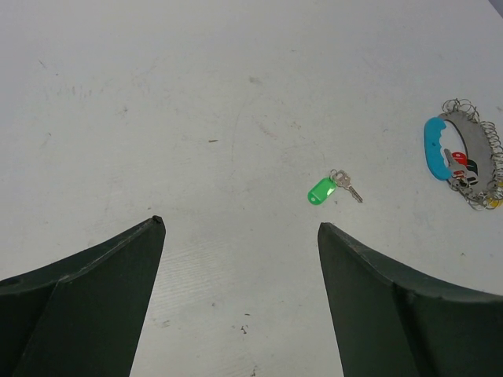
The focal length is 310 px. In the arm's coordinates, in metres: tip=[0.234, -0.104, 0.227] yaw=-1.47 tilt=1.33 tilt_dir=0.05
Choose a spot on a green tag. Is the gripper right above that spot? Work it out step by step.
Green tag: at (325, 186)
Where the gripper would land: (209, 288)
Offset right in the image ≈ 0.148 m
Offset up in the image ≈ 0.139 m
Image right, in the arm's axes = (cos(yaw), sin(yaw)) = (cos(-1.47), sin(-1.47)) = (0.101, -0.995)
Image up, in the arm's axes = (-sin(yaw), cos(yaw)) = (0.995, 0.101)
Move = offset right × image right + offset up × image up = 0.148 × (0.101, -0.995) + 0.139 × (0.995, 0.101) = (0.153, -0.133) m
Goal = tip + move = (0.234, -0.104) + (0.153, -0.133) = (0.387, -0.237) m
Length of the move = √(0.153² + (-0.133)²) = 0.203 m
Lined up (within 0.02 m)? 0.203 ≥ 0.02, so no
